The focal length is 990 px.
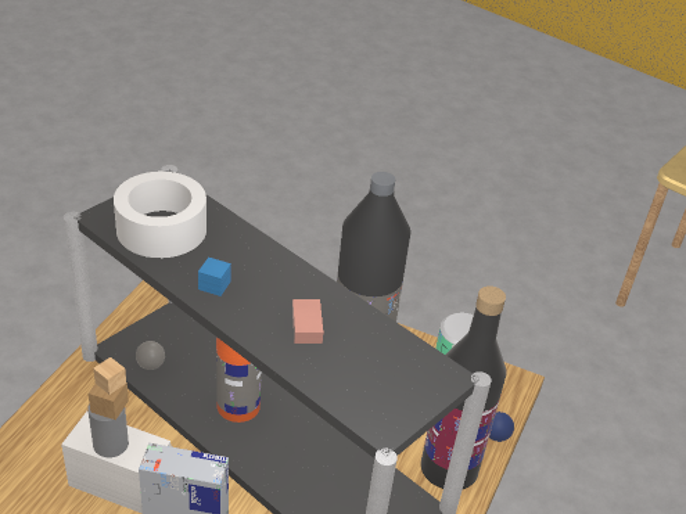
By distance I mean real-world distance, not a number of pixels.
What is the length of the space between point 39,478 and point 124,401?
19.6cm

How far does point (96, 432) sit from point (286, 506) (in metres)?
0.249

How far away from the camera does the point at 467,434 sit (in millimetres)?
1111

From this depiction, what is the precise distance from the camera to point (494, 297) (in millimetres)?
1093

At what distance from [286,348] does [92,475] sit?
0.308 m

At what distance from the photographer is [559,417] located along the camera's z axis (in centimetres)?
258.5

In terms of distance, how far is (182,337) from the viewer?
1.408 metres

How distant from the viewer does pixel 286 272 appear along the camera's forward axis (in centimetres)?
118.0

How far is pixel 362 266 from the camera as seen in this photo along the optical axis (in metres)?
1.269

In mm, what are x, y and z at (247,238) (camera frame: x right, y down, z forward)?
(-118, -22, 1222)

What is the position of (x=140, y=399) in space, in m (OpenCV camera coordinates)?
(-0.275, 0.193, 1.331)

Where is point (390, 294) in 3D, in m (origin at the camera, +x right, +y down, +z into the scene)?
(0.062, 0.049, 1.305)

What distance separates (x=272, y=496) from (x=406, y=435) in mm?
281

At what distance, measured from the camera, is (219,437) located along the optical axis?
1272 millimetres

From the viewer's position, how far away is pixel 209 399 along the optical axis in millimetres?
1321

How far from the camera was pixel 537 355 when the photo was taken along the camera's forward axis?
2.758 meters

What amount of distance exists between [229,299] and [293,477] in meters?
0.257
